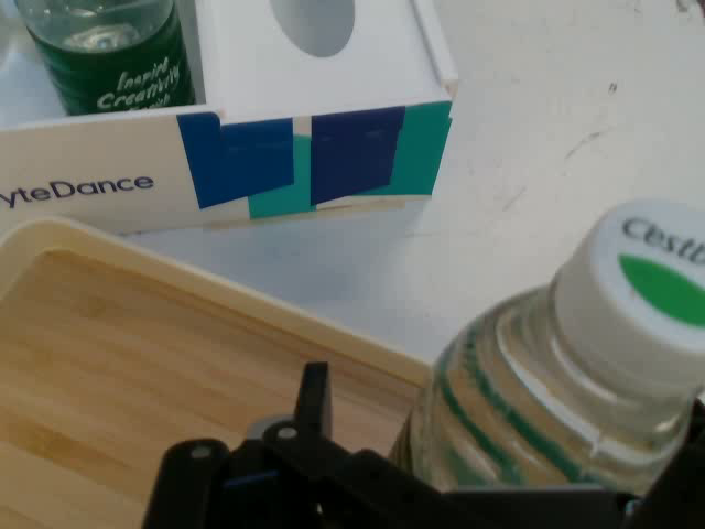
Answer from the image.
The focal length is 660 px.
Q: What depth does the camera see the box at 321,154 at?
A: Around 0.304 metres.
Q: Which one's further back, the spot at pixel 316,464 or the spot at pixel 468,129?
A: the spot at pixel 468,129
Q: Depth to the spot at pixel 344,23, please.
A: 0.306 metres or so.
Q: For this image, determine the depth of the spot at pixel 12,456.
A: 0.270 metres or so.
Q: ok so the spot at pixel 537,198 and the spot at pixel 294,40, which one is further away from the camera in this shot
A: That's the spot at pixel 537,198.
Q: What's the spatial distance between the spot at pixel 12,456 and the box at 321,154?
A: Best guess: 0.180 metres.
